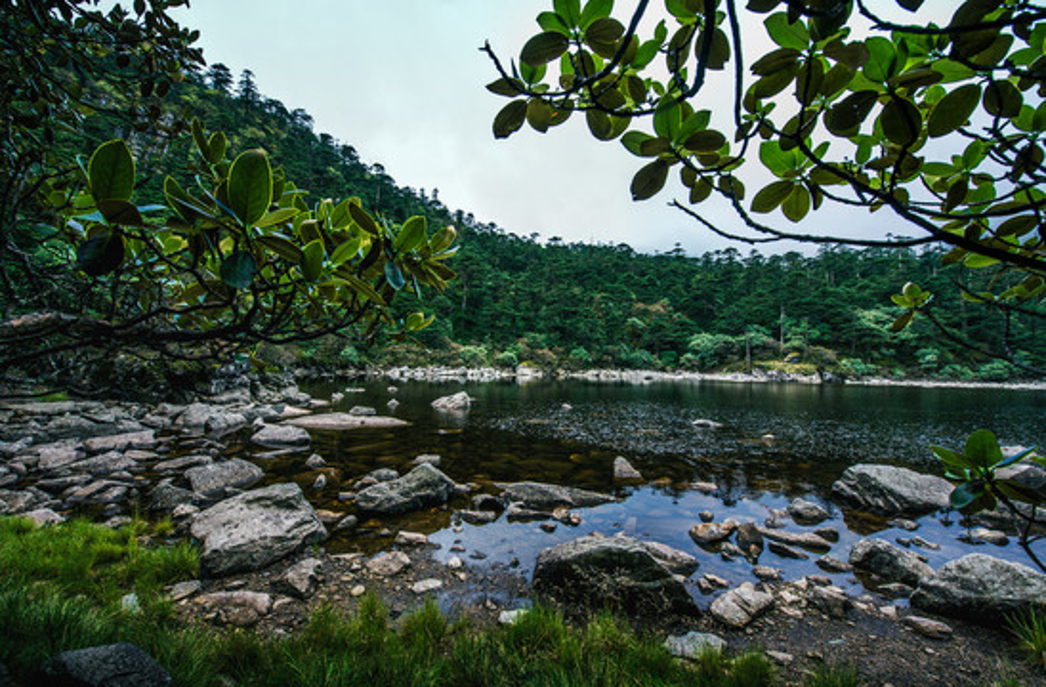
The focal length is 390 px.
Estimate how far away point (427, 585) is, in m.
3.836
